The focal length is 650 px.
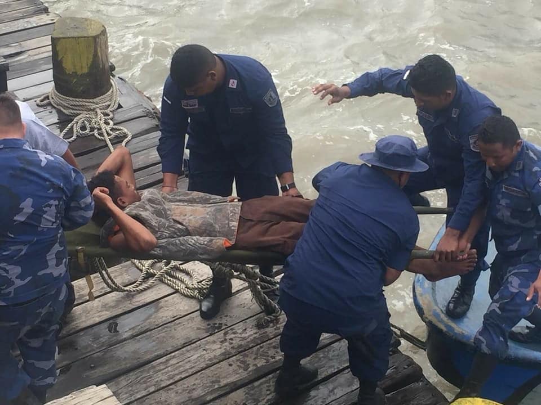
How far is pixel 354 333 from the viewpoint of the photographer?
3.33 m

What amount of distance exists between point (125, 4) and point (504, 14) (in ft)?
22.9

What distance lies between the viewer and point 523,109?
370 inches

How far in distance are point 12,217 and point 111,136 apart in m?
3.01

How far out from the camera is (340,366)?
162 inches

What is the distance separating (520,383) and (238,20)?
8.86 meters

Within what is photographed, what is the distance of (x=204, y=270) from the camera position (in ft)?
15.3

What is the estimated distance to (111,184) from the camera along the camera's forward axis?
3.71 meters

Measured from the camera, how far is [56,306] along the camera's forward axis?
3311 mm

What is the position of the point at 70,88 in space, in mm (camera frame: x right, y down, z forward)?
(-1879, -1076, 6121)

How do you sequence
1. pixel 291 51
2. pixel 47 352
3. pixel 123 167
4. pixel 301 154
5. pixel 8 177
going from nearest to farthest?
pixel 8 177 → pixel 47 352 → pixel 123 167 → pixel 301 154 → pixel 291 51

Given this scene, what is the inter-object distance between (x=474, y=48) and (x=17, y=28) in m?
7.19

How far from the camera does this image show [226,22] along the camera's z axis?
11.6m

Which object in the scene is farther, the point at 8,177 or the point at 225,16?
the point at 225,16

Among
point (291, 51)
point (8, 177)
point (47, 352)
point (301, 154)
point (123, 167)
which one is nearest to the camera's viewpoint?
point (8, 177)

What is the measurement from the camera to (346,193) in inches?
129

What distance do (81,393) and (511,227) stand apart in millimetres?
2618

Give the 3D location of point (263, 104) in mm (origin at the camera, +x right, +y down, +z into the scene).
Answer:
(-43, -596, 3975)

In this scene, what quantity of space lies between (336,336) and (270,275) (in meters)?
0.61

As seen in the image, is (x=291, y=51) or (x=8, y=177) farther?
(x=291, y=51)

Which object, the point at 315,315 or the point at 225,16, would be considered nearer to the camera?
the point at 315,315

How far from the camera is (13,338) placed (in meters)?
3.24

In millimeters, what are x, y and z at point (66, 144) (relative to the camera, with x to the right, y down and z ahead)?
(-1258, -359, 4020)
